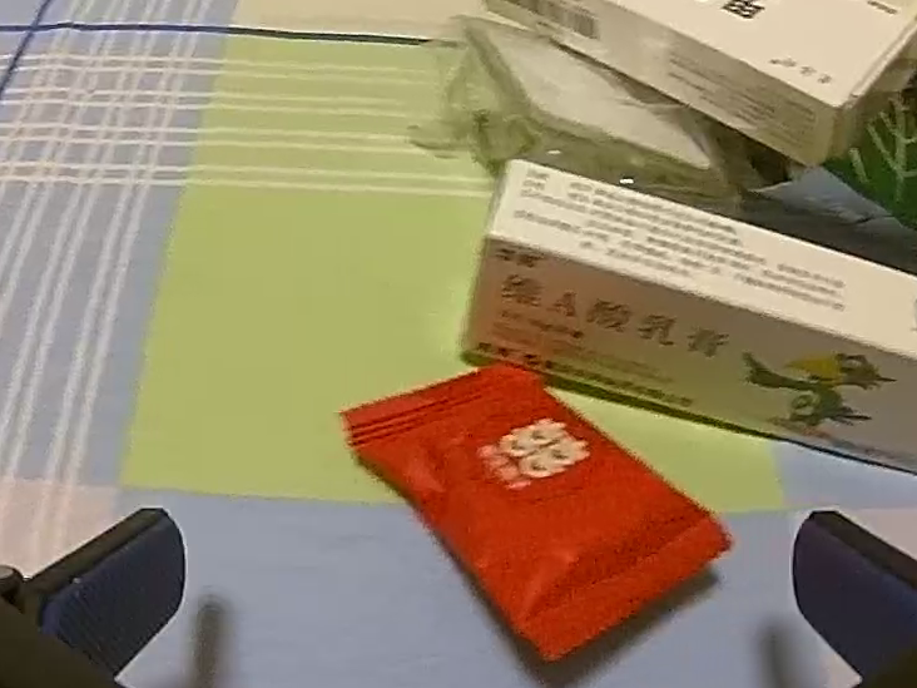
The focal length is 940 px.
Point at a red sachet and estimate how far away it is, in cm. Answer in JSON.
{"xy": [564, 529], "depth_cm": 16.7}
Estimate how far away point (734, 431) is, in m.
0.214
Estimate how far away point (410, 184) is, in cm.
26.0
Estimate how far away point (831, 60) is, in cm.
21.4
